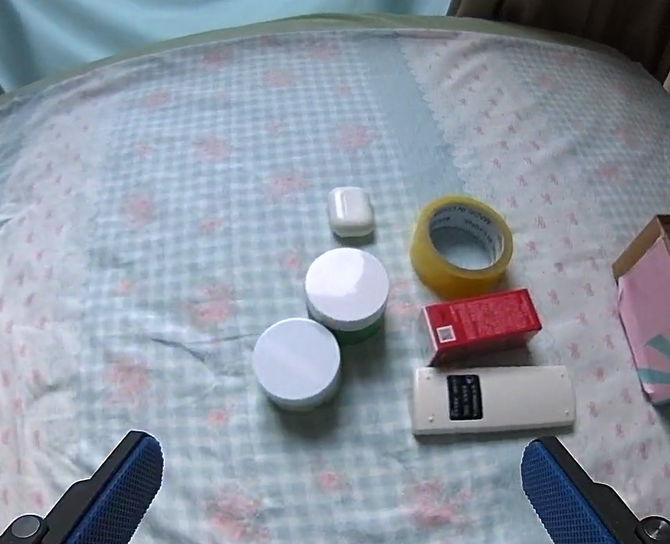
How far from the camera would you say pixel (94, 382) is? [centimeters] Answer: 32.9
How far from the camera would you say pixel (324, 185) is? [centimeters] Answer: 44.4
How far from the camera would you say pixel (12, 252) is? [centimeters] Answer: 39.5
How far from the camera would you say pixel (49, 441) is? [centimeters] Answer: 29.8
How far from the camera would you say pixel (245, 397) is? [centimeters] Answer: 32.8
How far from the camera would you say pixel (523, 92) is? [centimeters] Answer: 54.7
How far is pixel (324, 185) located from pixel (245, 397)? [centimeters] Answer: 23.1
